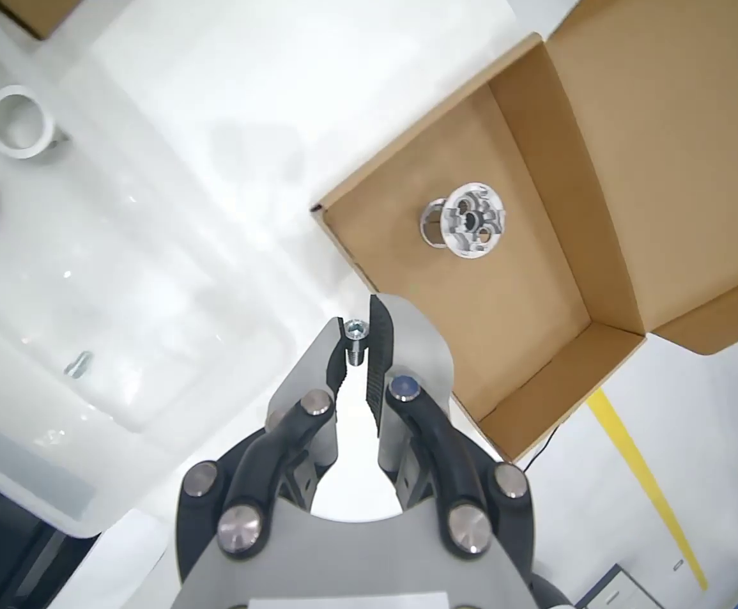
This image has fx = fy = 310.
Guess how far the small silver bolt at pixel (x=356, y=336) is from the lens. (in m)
0.119
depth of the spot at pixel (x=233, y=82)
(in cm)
22.9
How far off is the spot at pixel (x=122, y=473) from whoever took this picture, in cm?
27.5
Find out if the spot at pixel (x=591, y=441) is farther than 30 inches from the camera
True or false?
true
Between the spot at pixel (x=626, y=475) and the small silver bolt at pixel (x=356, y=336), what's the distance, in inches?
84.4
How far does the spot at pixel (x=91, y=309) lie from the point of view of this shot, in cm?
23.9
